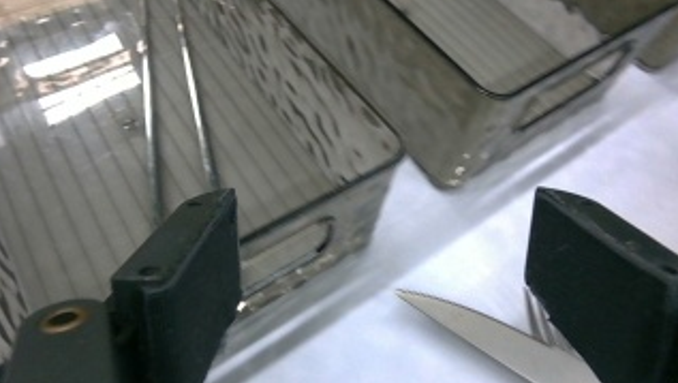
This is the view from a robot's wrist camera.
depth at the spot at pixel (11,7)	294 millimeters
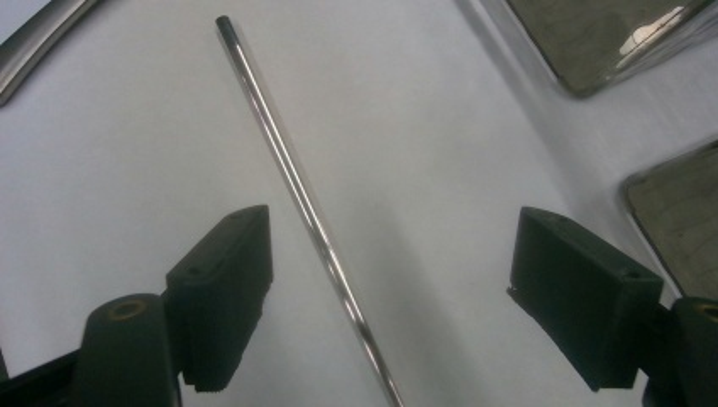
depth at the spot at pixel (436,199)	161 millimeters
